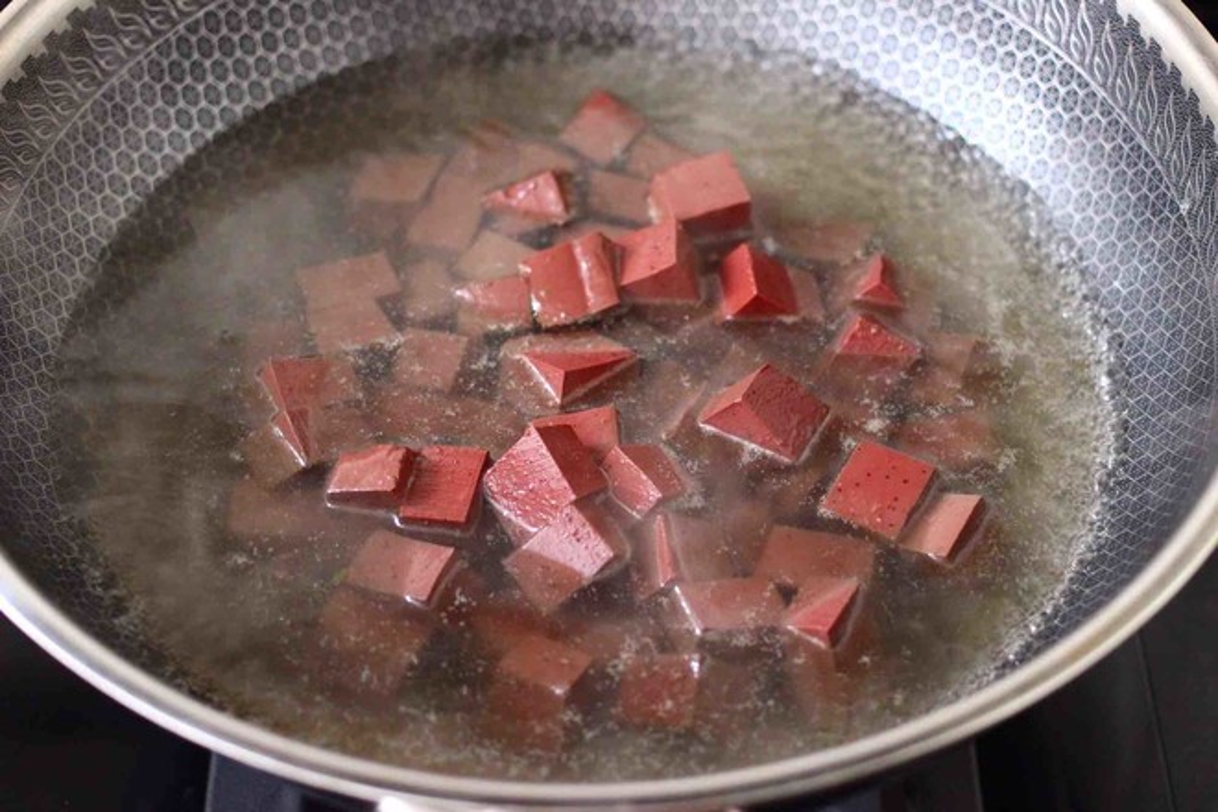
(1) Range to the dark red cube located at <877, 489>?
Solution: 18.7 inches
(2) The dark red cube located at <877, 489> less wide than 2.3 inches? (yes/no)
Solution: yes
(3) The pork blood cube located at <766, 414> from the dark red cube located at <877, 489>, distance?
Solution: 1.3 inches
